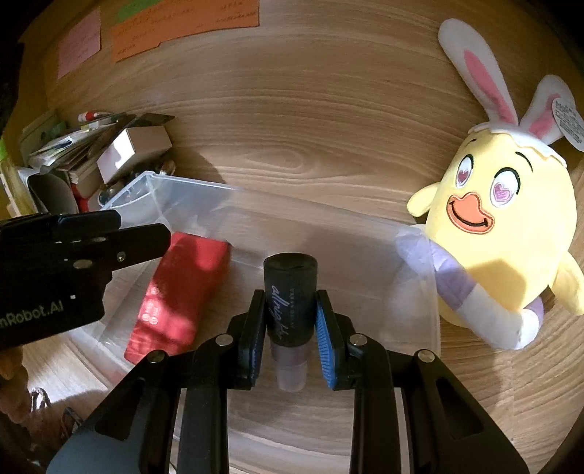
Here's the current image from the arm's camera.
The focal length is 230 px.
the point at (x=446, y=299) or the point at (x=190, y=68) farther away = The point at (x=190, y=68).
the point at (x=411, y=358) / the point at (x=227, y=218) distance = 17.3 cm.
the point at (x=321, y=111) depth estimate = 19.5 cm.
